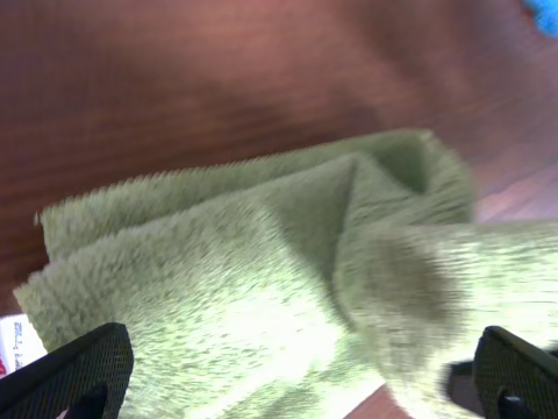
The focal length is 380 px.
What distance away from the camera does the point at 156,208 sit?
140 mm

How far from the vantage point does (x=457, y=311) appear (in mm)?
106

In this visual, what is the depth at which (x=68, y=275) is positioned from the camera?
0.114 m

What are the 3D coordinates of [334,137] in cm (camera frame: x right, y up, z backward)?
(2.9, 3.7, -19.3)

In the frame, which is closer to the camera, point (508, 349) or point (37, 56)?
point (508, 349)

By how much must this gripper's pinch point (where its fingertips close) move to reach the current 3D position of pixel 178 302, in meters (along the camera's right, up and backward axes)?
(-0.037, 0.003, -0.032)

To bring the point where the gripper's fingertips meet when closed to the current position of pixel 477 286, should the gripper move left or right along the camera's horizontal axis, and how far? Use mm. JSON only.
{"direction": "right", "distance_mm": 52}

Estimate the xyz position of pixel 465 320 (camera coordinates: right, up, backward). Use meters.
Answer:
(0.054, -0.032, -0.105)

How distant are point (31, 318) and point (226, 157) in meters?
0.089

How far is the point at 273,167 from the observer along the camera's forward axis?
0.171 meters

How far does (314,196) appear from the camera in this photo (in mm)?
164

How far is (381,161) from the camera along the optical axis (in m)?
0.186

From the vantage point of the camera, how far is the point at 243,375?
0.464 feet

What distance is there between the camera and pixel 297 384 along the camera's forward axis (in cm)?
15.7

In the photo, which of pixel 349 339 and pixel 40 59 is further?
pixel 349 339

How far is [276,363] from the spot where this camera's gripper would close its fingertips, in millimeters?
61

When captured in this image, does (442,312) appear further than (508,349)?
Yes

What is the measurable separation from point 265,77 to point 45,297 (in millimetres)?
124

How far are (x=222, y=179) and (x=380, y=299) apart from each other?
78 millimetres

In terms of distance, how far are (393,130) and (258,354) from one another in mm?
144

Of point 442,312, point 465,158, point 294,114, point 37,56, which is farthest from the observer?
point 465,158

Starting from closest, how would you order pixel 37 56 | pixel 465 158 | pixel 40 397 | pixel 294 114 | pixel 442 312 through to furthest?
pixel 40 397 → pixel 442 312 → pixel 37 56 → pixel 294 114 → pixel 465 158

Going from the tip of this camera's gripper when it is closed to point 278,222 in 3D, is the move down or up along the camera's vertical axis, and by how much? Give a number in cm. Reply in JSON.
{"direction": "up", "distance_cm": 2.9}

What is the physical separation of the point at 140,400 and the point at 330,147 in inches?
5.25

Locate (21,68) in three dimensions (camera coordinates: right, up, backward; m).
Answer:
(-0.085, 0.047, -0.129)

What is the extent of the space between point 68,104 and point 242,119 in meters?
0.066

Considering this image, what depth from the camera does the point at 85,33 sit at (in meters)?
0.140
